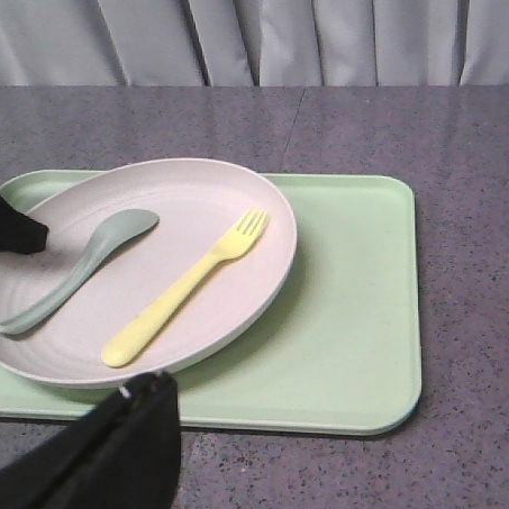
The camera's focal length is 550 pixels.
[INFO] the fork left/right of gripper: left
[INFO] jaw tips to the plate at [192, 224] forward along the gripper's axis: 34.8 centimetres
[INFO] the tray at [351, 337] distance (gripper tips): 25.1 centimetres
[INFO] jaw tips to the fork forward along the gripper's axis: 26.9 centimetres
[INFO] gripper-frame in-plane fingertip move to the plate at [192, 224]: 12.6 centimetres left and 6.7 centimetres down
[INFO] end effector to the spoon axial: 29.2 centimetres
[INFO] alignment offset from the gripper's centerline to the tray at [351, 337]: 0.6 centimetres right and 10.8 centimetres down
